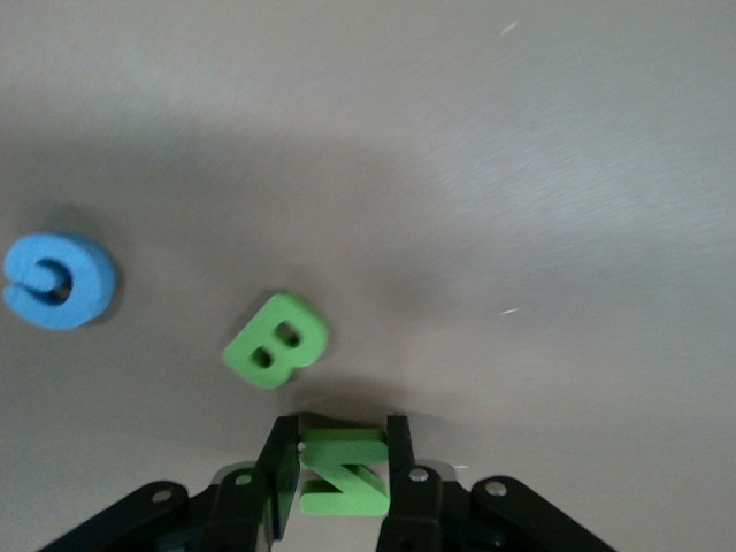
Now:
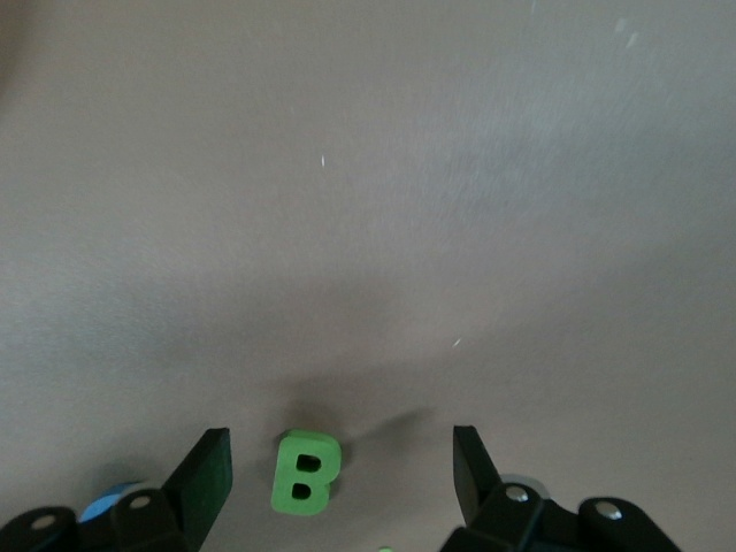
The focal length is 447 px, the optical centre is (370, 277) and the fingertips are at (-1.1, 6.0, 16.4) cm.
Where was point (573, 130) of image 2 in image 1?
out of view
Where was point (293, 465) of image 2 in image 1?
[271, 327]
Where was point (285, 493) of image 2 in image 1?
[244, 350]
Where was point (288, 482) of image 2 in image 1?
[254, 340]
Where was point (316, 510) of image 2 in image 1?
[266, 385]
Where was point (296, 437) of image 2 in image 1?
[290, 302]
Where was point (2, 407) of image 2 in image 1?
out of view
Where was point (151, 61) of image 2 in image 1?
out of view
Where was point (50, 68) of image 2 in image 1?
out of view
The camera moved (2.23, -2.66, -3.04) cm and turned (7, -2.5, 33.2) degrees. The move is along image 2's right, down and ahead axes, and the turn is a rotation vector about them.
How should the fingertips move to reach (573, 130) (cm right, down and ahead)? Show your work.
Match in image 1: out of view, so can't triangulate
Depth ≈ 17.2 cm
Right of the camera = (x − centre x) × depth / focal length = (573 − 370) × 17.2 / 447 = 7.8 cm
Down from the camera = (y − centre y) × depth / focal length = (130 − 277) × 17.2 / 447 = -5.7 cm
Offset = (right, down, depth) − fingertips = (7.8, -5.7, 17.2) − (-1.1, 6.0, 16.4) = (8.9, -11.7, 0.8) cm
Between the fingers? no
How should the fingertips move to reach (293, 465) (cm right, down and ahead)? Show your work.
Match in image 1: (271, 327)
Lens distortion: small
With the camera's turn undone = (271, 327) rotated by (-7, 2.5, -33.2) degrees = (348, 422)
Shift in x = 348 − 293 = 55 px
Pixels from centre = 348 − 370 = -22 px
Depth = (focal length × move right − pixels from centre × move ahead) / shift = (447 × 2.23 − (-22) × (-3.04)) / 55 = (996.81 − 66.88) / 55 = 929.93 / 55 = 16.9 cm
Right of the camera = (x − centre x) × depth / focal length = (293 − 370) × 16.9 / 447 = -2.9 cm
Down from the camera = (y − centre y) × depth / focal length = (465 − 277) × 16.9 / 447 = 7.1 cm
Offset = (right, down, depth) − fingertips = (-2.9, 7.1, 16.9) − (-1.1, 6.0, 16.4) = (-1.8, 1.1, 0.5) cm
Between the fingers? maybe
